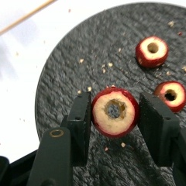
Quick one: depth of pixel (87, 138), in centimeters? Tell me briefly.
Measured from the camera, pixel (87, 138) is 7.9 cm away.
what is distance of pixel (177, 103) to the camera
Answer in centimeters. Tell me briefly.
The camera is separated from pixel (177, 103) by 14.1 cm.
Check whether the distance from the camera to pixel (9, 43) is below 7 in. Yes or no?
No.
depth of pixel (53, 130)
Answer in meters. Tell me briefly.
Pixel (53, 130) sits 0.070 m from the camera.
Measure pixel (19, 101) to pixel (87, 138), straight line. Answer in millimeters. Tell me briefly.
The estimated distance from pixel (87, 138) to pixel (19, 101) is 152 mm.
